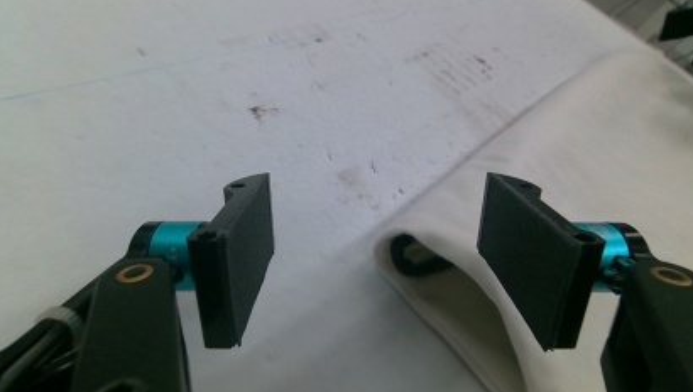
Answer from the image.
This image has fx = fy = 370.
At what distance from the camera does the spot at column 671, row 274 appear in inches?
2.6 in

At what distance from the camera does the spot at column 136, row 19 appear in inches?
6.9 in

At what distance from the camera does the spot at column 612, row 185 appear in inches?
8.9 in

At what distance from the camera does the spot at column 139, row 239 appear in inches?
3.0 in

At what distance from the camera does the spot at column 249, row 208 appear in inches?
3.3 in

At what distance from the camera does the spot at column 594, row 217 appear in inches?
7.9 in

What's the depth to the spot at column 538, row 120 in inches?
9.4 in

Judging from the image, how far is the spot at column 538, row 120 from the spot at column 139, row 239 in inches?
9.5 in

